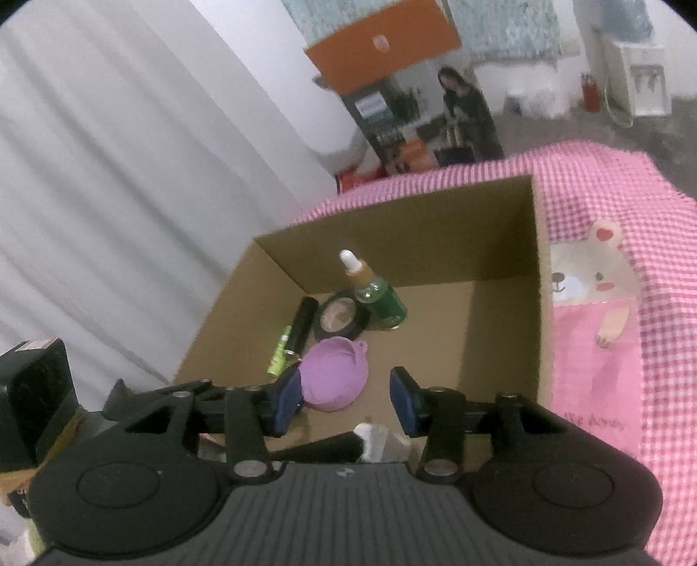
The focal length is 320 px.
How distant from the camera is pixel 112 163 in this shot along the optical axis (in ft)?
2.815

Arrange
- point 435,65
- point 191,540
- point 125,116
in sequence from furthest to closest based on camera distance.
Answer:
1. point 125,116
2. point 435,65
3. point 191,540

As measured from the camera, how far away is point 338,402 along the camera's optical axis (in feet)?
0.911

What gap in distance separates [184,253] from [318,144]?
0.729 meters

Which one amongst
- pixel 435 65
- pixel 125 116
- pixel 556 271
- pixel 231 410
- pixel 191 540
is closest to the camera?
pixel 191 540

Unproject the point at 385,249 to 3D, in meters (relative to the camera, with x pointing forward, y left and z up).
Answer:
(0.302, -0.038, 0.046)

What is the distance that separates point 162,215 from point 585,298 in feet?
4.080

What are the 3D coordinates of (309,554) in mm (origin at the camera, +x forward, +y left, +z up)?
(37, 5, -38)

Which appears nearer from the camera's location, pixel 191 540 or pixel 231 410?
pixel 191 540

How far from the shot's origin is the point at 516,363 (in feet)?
0.735

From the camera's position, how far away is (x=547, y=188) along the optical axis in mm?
286

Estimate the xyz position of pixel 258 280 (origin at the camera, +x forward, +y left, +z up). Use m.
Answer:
(0.349, 0.095, 0.019)

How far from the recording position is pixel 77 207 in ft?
2.593

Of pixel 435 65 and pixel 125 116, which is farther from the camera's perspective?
pixel 125 116

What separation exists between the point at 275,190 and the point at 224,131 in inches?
14.20

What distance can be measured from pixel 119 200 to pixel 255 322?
0.974m

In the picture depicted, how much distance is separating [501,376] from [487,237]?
0.112 metres

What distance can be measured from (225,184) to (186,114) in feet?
1.143

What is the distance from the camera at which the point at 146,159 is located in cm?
95.4

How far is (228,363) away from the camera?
30.9 centimetres

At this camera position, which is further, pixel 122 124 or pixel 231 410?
pixel 122 124

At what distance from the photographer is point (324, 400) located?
28.2cm

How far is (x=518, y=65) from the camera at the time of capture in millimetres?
1046
